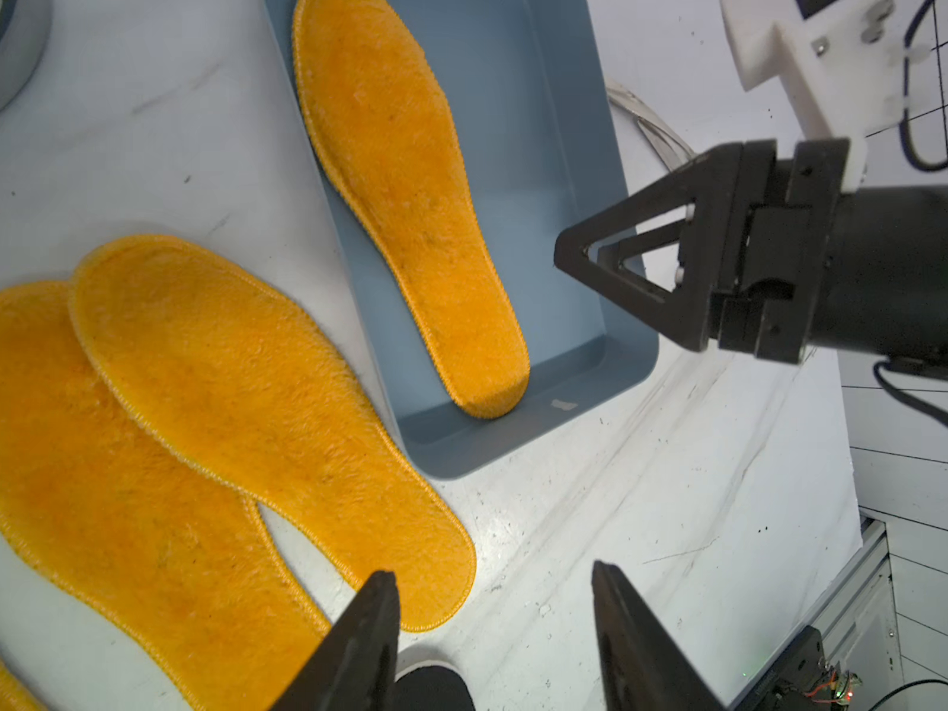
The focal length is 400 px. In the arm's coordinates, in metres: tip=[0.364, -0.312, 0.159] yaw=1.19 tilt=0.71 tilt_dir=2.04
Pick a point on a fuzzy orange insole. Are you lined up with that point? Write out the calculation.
Fuzzy orange insole: pixel (152, 541)
Spot straight below the gripper: (356, 467)
Gap right in the image ~ -0.086 m
Gap up in the image ~ -0.022 m
Image right, in the arm's axes = (cos(yaw), sin(yaw)) = (cos(1.19), sin(1.19)) = (0.372, 0.928)
Image up, in the arm's axes = (-sin(yaw), cos(yaw)) = (-0.928, 0.372)
Move = gap right * image right + gap up * image up = -0.086 * (0.372, 0.928) + (-0.022) * (-0.928, 0.372) = (-0.012, -0.088) m
New position = tip + move = (0.364, -0.312) + (-0.012, -0.088) = (0.352, -0.400) m
Length of the move = sqrt((-0.012)**2 + (-0.088)**2) = 0.089 m
Lined up (within 0.02 m)? 0.089 >= 0.02, so no
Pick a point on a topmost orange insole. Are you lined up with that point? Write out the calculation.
Topmost orange insole: pixel (373, 102)
Spot straight below the gripper: (356, 467)
Gap right in the image ~ 0.002 m
Gap up in the image ~ 0.180 m
Image right, in the arm's axes = (cos(yaw), sin(yaw)) = (cos(1.19), sin(1.19)) = (0.372, 0.928)
Image up, in the arm's axes = (-sin(yaw), cos(yaw)) = (-0.928, 0.372)
Move = gap right * image right + gap up * image up = 0.002 * (0.372, 0.928) + 0.180 * (-0.928, 0.372) = (-0.166, 0.069) m
New position = tip + move = (0.364, -0.312) + (-0.166, 0.069) = (0.198, -0.243) m
Length of the move = sqrt((-0.166)**2 + 0.069**2) = 0.180 m
Lined up (within 0.02 m)? 0.180 >= 0.02, so no
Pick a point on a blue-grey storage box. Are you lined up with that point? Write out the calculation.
Blue-grey storage box: pixel (511, 53)
Spot straight below the gripper: (356, 467)
Gap right in the image ~ 0.094 m
Gap up in the image ~ 0.243 m
Image right, in the arm's axes = (cos(yaw), sin(yaw)) = (cos(1.19), sin(1.19)) = (0.372, 0.928)
Image up, in the arm's axes = (-sin(yaw), cos(yaw)) = (-0.928, 0.372)
Move = gap right * image right + gap up * image up = 0.094 * (0.372, 0.928) + 0.243 * (-0.928, 0.372) = (-0.191, 0.178) m
New position = tip + move = (0.364, -0.312) + (-0.191, 0.178) = (0.173, -0.134) m
Length of the move = sqrt((-0.191)**2 + 0.178**2) = 0.261 m
Lined up (within 0.02 m)? 0.261 >= 0.02, so no
